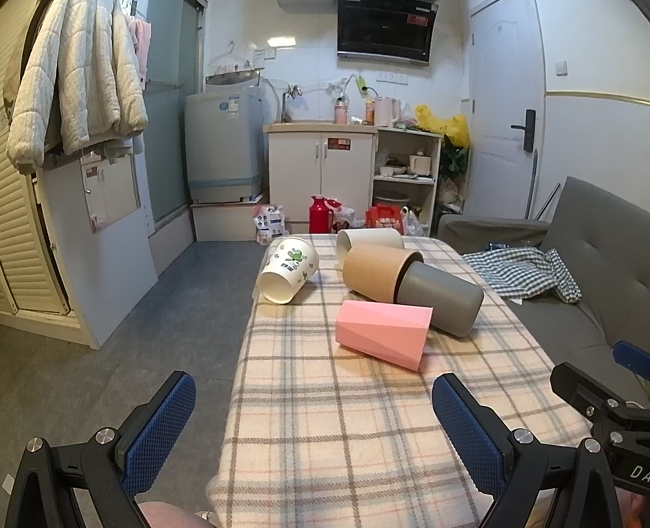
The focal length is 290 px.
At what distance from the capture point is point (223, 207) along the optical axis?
6.269 ft

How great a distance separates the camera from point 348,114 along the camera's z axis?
1876mm

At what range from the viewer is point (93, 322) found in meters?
0.91

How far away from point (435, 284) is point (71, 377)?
1.28 metres

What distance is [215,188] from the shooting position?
1857mm

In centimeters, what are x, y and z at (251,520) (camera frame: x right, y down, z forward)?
(-5.1, 18.0, 14.0)

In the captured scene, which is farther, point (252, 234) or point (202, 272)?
point (252, 234)

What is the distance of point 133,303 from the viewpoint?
1.22m

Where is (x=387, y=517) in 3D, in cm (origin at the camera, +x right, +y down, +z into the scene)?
(4.9, 18.1, 14.6)

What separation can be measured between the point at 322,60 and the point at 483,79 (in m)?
1.24

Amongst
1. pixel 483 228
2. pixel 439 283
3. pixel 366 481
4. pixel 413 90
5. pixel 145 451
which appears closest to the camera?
pixel 145 451

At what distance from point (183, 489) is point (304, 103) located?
241.7cm

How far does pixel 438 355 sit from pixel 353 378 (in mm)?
110

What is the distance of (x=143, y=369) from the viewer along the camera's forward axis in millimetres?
877

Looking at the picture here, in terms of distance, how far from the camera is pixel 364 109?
81.40 inches

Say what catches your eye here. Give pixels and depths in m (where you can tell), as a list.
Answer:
- counter [323, 441]: 0.211 m
- tan cardboard-coloured cup [378, 271]: 0.368 m
- cream-white plain cup [368, 240]
- large grey cylindrical cup [442, 296]: 0.316 m
- faceted pink plastic cup [382, 334]: 0.279 m

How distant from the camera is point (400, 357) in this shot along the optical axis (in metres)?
0.27

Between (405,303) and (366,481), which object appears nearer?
(366,481)
